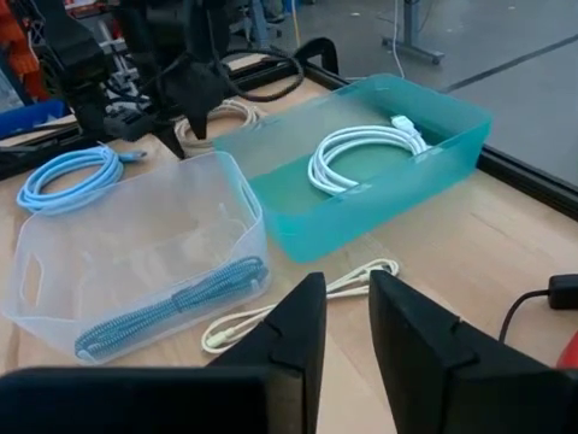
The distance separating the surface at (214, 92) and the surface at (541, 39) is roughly 3360 millimeters.
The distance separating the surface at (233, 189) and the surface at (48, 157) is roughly 356 millimeters.
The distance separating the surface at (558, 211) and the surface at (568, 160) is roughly 1765 millimeters.
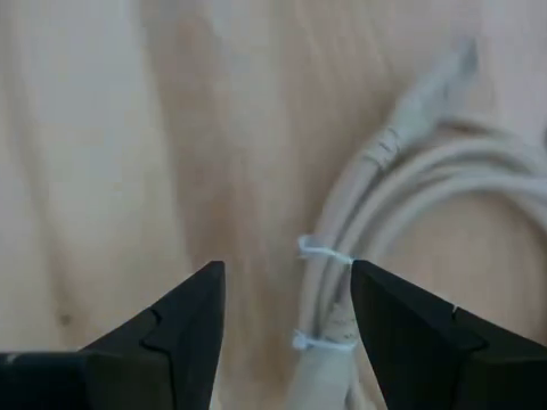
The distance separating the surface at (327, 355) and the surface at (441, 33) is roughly 135 millimeters.
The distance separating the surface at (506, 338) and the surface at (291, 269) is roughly 82 millimeters.
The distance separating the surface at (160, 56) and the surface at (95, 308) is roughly 90 millimeters.
